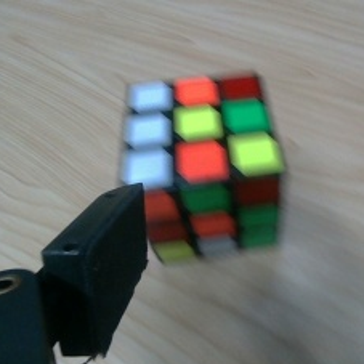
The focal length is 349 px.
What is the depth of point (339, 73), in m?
0.23
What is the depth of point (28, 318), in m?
0.05
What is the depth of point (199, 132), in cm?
12.5
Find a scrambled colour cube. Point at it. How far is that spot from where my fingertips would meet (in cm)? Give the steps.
Where the fingertips would meet: pixel (259, 218), depth ≈ 11.2 cm
Scrambled colour cube: pixel (204, 164), depth ≈ 11.7 cm
Forward = object depth - fingertip depth = 11.7 - 11.2 = 0.5 cm
Right of the fingertips ≈ -1.8 cm
Down from the fingertips ≈ -1.8 cm
Distance = √(forward² + right² + down²) = √(0.5² + (-1.8)² + (-1.8)²) = 2.6 cm
